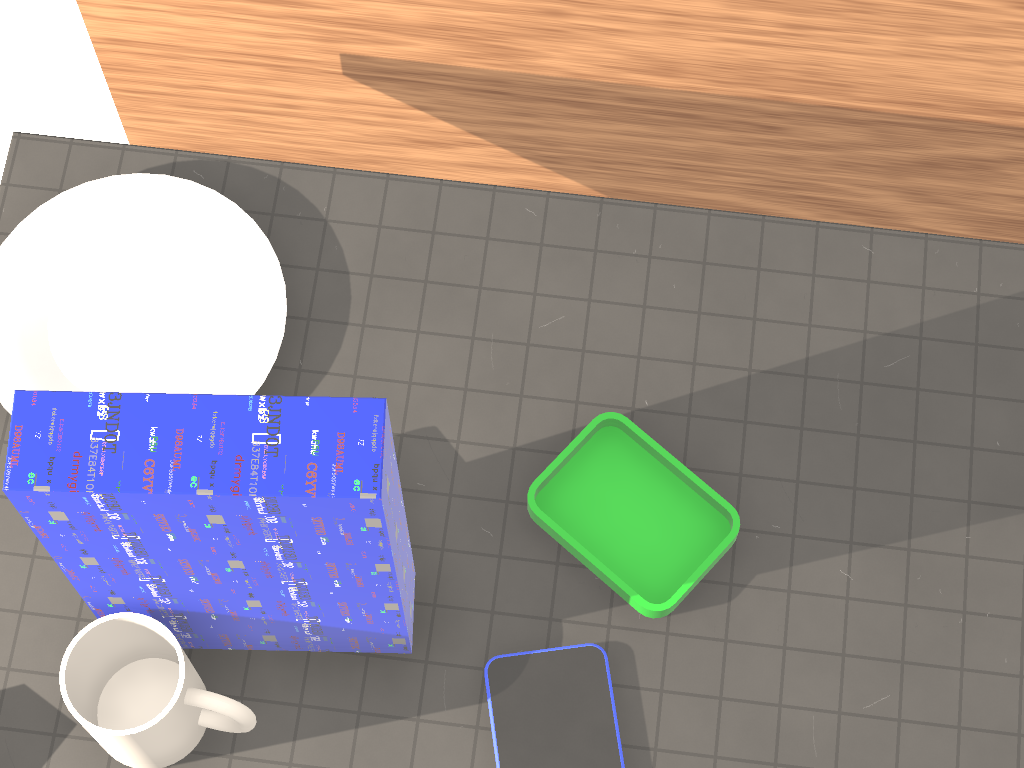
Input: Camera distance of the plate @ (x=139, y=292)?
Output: Its depth is about 1.3 m.
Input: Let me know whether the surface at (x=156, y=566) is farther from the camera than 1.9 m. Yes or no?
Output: no
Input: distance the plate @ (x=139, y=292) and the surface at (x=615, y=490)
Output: 0.3 m
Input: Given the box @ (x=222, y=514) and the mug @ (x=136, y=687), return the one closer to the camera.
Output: It looks like the box is nearer.
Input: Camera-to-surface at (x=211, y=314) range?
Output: Looks like 1.3 m.
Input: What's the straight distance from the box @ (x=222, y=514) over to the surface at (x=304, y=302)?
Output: Around 0.4 m.
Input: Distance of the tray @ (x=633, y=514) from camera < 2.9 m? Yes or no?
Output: yes
